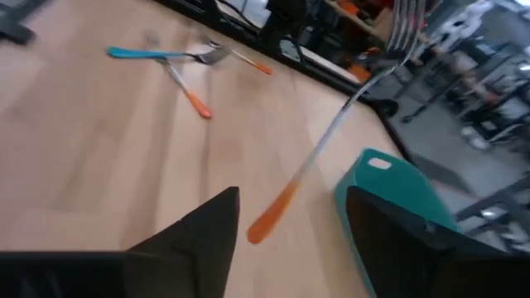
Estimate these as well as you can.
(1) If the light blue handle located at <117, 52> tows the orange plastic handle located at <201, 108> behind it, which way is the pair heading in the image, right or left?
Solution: Left.
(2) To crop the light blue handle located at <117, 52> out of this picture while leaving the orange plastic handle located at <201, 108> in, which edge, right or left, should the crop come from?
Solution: Left.
